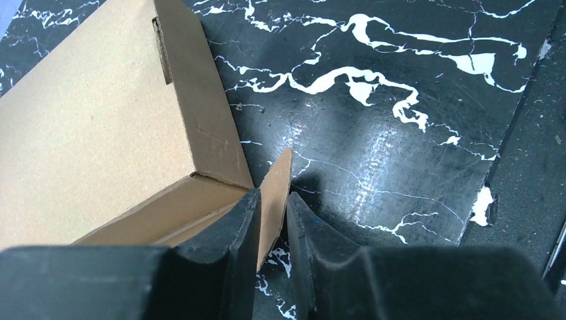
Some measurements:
the spot at (382, 94) to the spot at (416, 157) straight line (mm)	45
the spot at (454, 67) to the spot at (51, 217) straight line (mm)	263
the spot at (185, 33) to the spot at (257, 115) straight line (mm)	85
depth to the spot at (382, 94) (mm)	176
distance camera to the spot at (101, 73) (mm)	202
the spot at (257, 115) depth estimate (mm)	212
camera depth of the spot at (416, 157) (mm)	158
extra camera distance the spot at (185, 33) compared to the spot at (454, 67) (mm)	57
